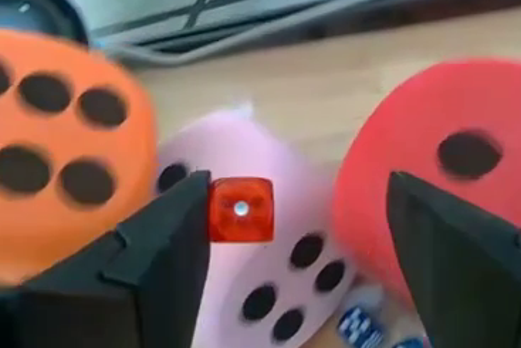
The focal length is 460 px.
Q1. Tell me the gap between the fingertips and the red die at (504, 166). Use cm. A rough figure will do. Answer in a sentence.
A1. Distance from the claw tips to the red die at (504, 166) is estimated at 6 cm.

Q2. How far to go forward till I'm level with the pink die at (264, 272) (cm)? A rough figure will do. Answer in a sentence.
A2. Along the tool axis, the pink die at (264, 272) sits beyond the tool tip by 4 cm.

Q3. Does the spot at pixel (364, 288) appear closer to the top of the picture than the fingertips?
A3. No.

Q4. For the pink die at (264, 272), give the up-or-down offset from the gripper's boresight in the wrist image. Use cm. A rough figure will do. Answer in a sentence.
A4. For the arm to point straight at the pink die at (264, 272), its up/down shift in the gripper's own frame is 6 cm down.

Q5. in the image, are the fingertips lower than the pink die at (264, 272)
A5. No.

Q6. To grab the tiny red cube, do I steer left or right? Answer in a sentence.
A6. To line up with the tiny red cube, the gripper must shift left.

